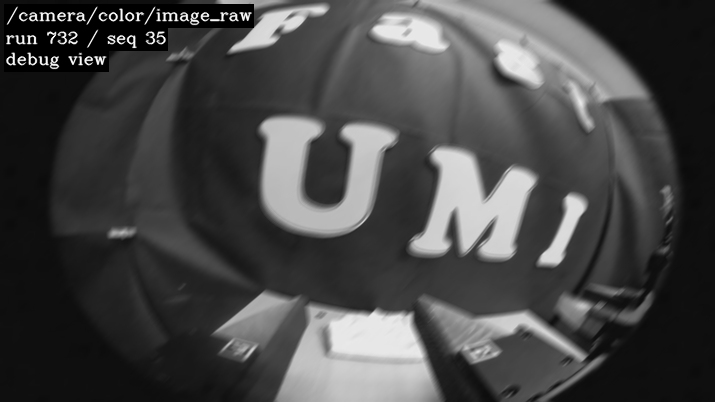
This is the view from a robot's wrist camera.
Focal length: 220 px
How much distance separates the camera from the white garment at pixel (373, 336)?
Approx. 19.5 inches.
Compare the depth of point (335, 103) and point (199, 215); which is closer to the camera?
Point (335, 103).
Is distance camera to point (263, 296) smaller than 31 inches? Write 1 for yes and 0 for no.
1
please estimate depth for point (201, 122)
Approx. 18.1 inches.
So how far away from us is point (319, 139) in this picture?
Approx. 18.0 inches.
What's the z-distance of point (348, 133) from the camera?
Approx. 17.7 inches.
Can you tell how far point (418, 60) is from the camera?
Approx. 16.7 inches.
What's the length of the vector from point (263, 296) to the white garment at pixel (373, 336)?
Approx. 15.5 inches.
